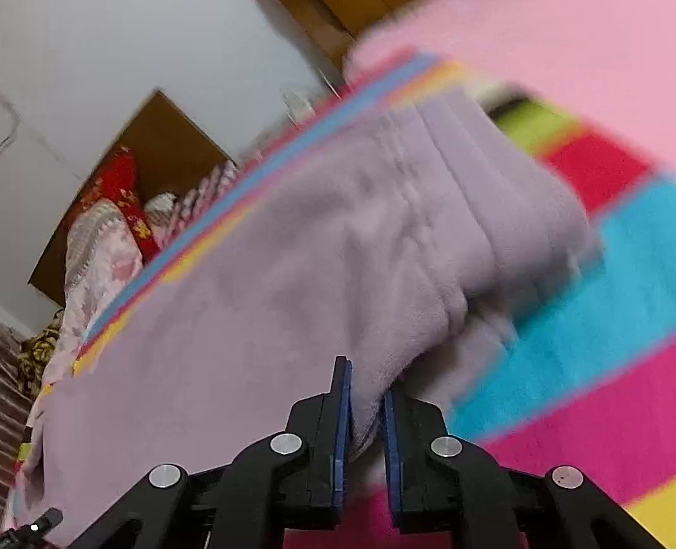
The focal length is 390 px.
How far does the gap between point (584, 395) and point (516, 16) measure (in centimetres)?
69.7

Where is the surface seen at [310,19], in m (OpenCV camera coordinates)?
(-0.122, -0.978, 1.270)

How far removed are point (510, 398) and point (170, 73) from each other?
1.745 meters

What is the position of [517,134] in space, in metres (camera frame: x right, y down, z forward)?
(0.095, -0.076, 0.185)

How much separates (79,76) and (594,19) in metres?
1.875

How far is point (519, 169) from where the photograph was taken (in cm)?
14.9

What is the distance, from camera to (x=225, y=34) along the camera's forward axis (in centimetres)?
133.5

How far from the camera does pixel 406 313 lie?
0.416 ft

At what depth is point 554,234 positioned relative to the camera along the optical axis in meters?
0.123

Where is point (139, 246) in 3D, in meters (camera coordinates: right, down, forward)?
(-0.741, -0.104, 1.319)

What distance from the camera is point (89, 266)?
134.6 centimetres

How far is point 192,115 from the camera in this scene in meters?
1.521

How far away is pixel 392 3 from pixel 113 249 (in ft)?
4.473

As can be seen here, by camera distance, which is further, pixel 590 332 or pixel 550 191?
pixel 550 191

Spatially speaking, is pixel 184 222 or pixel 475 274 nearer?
pixel 475 274

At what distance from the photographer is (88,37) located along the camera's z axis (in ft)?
3.986

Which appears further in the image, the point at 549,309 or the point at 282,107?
the point at 282,107

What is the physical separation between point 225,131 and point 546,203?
5.516 ft

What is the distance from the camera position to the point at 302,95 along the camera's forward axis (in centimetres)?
143.0

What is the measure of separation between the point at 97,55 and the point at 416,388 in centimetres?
187.6

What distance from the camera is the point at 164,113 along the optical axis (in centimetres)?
146.6

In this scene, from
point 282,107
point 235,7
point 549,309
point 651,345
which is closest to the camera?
point 651,345

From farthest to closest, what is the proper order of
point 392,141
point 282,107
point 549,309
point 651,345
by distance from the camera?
point 282,107
point 392,141
point 549,309
point 651,345
